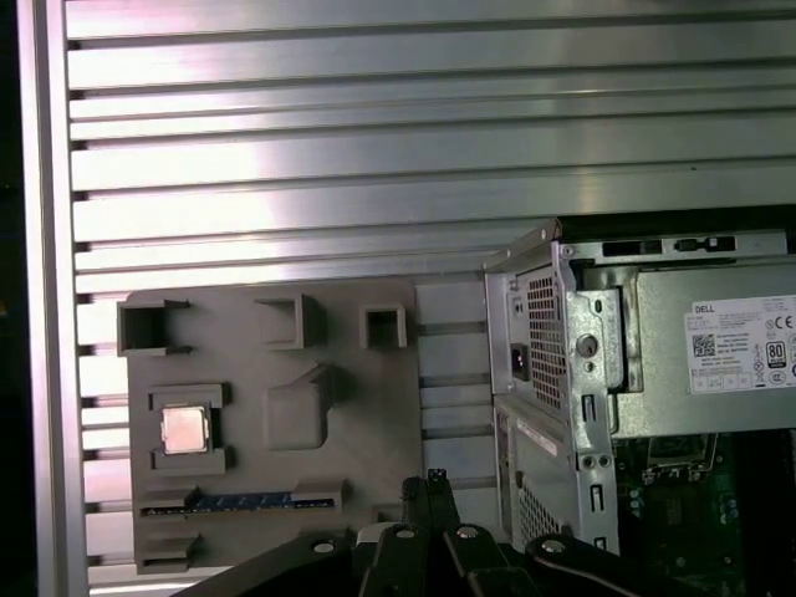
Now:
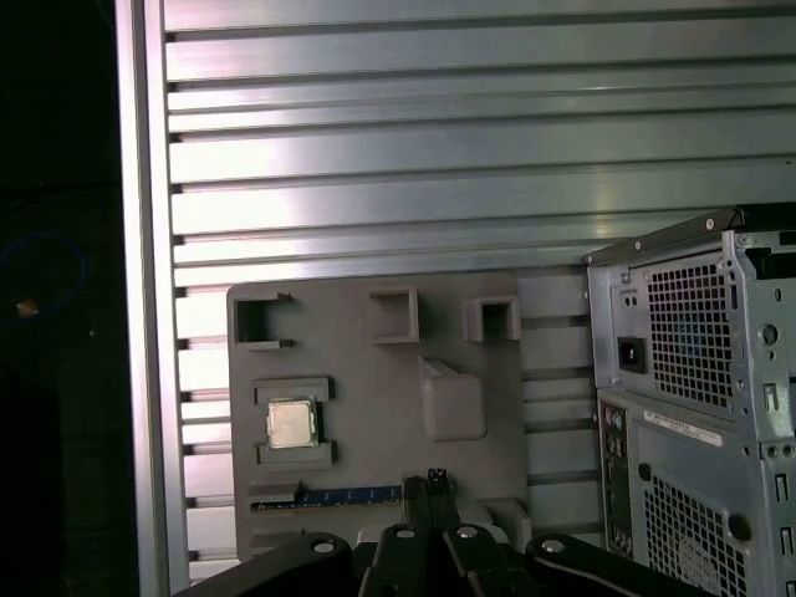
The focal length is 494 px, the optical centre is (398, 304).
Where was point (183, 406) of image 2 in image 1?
[84, 411]
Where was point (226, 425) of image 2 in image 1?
[126, 431]
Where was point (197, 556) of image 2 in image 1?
[98, 561]
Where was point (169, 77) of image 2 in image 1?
[72, 85]
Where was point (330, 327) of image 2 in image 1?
[228, 334]
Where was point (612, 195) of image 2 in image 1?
[515, 202]
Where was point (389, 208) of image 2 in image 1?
[289, 215]
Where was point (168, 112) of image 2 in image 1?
[70, 120]
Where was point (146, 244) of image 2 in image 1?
[47, 251]
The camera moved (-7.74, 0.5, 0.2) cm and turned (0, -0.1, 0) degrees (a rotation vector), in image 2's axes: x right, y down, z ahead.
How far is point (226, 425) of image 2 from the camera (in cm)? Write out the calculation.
Match in image 1: (126, 431)
Lens distortion: small
Corrected for the turn = (126, 431) rotated by (0, 0.1, 0) degrees = (127, 431)
Shift in x = 127 - 226 = -99 px
Pixels from centre = 127 - 398 = -271 px
Depth = (focal length * move right - pixels from centre * move ahead) / shift = (494 * (-7.74) - (-271) * 0.2) / (-99) = (-3823.56 - (-54.2)) / (-99) = -3769.36 / (-99) = 38.1 cm
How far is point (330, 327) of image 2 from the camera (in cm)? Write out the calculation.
Match in image 1: (228, 334)
Lens distortion: small
Corrected for the turn = (228, 334) rotated by (0, 0.1, 0) degrees = (229, 334)
Shift in x = 229 - 330 = -101 px
Pixels from centre = 229 - 398 = -169 px
Depth = (focal length * move right - pixels from centre * move ahead) / shift = (494 * (-7.74) - (-169) * 0.2) / (-101) = (-3823.56 - (-33.8)) / (-101) = -3789.76 / (-101) = 37.5 cm
